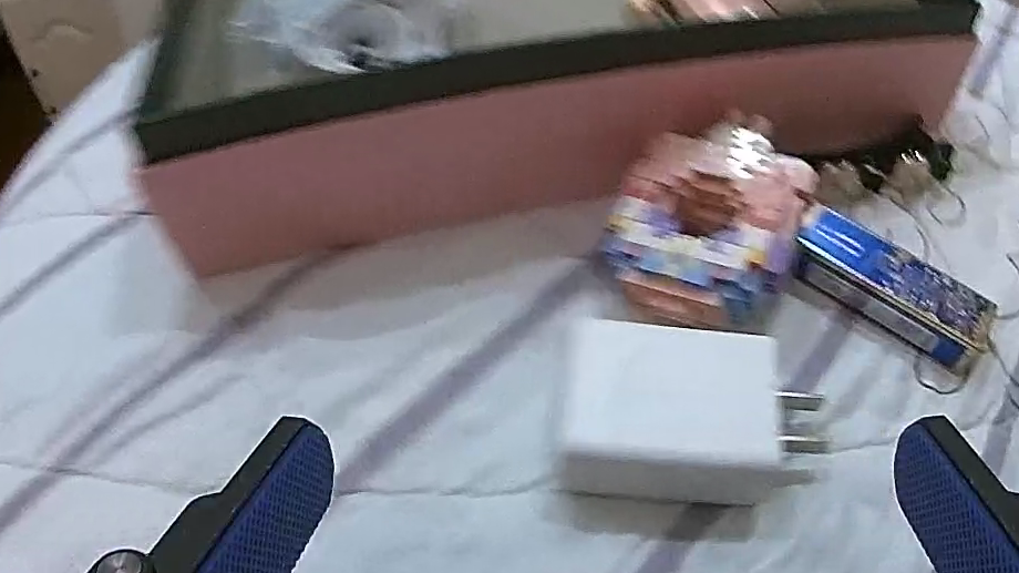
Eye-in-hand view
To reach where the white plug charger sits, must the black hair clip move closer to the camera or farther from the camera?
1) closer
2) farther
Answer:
1
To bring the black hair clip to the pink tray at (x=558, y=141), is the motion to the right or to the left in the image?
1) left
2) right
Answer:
1
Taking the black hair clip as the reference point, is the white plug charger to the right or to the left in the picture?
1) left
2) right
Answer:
1
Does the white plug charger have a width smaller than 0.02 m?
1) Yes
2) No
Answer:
2
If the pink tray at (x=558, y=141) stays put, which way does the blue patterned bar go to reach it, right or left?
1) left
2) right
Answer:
1
